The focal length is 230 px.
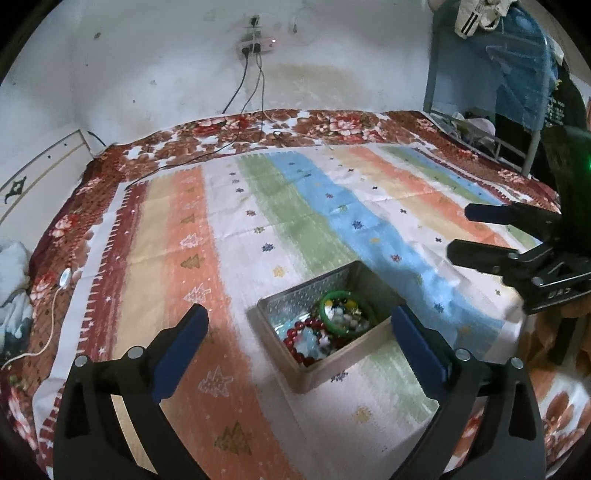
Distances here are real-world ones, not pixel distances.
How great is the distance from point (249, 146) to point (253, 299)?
696 mm

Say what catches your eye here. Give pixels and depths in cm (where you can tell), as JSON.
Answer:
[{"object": "green bangle", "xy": [347, 313]}, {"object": "striped bedspread", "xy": [259, 207], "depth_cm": 48.9}, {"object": "metal box", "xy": [292, 303], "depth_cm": 25.9}]

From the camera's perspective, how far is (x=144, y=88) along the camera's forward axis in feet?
2.336

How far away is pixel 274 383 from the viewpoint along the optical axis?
0.698 ft

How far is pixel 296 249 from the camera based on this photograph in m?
0.391

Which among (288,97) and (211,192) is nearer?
(211,192)

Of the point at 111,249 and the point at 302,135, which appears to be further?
the point at 302,135

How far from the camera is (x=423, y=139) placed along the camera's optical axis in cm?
105.0

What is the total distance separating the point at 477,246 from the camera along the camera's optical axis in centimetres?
11.2

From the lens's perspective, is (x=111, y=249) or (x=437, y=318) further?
(x=111, y=249)

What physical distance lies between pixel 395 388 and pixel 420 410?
0.150ft

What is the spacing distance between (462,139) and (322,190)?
145.1 cm

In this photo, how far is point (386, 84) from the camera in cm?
108.7

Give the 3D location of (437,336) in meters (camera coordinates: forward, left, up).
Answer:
(0.076, -0.058, -0.039)

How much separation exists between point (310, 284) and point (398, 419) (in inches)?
7.64

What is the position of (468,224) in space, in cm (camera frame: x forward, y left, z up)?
(47.3, -44.6, 5.2)

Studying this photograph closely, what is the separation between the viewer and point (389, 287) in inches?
9.94

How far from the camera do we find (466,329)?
0.257 metres
